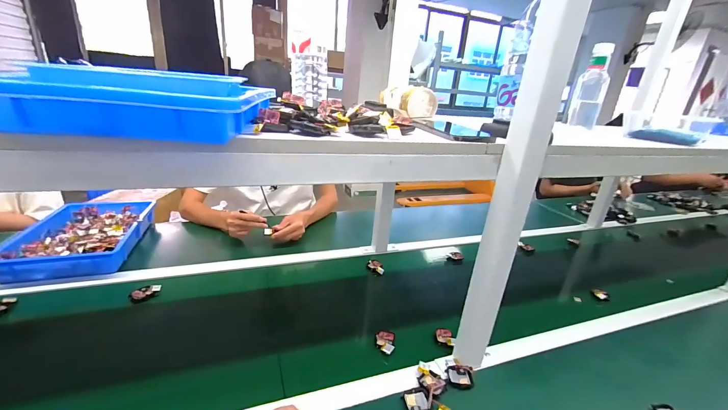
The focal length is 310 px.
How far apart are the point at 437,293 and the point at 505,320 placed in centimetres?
79.7

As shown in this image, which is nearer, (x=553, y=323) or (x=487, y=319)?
(x=487, y=319)

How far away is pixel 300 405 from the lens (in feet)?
1.631

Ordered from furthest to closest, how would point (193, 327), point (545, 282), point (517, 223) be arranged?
1. point (545, 282)
2. point (193, 327)
3. point (517, 223)

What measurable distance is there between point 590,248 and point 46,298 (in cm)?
166.5

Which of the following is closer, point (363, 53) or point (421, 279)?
point (421, 279)

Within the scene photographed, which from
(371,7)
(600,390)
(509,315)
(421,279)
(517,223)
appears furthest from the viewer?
(371,7)

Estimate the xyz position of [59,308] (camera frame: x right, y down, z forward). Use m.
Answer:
(-0.586, 0.200, 0.598)

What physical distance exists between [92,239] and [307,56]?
72.0cm

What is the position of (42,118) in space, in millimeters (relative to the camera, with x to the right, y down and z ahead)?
(-270, -73, 261)

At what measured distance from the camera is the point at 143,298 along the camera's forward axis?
26.29 inches

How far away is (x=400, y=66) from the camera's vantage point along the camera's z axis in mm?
772

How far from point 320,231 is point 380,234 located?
0.895 ft

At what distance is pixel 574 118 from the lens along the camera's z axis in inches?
30.07

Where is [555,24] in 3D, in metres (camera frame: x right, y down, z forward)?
(0.229, -0.216, 0.372)

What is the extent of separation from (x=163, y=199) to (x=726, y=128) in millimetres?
2797

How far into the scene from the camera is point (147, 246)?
0.913m

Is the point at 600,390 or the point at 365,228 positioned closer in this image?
the point at 600,390

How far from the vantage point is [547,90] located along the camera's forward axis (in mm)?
398

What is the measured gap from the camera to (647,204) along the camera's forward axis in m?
1.441

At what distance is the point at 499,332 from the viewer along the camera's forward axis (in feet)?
4.703

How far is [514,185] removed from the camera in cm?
45.1

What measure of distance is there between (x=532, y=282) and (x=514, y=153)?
1508 millimetres
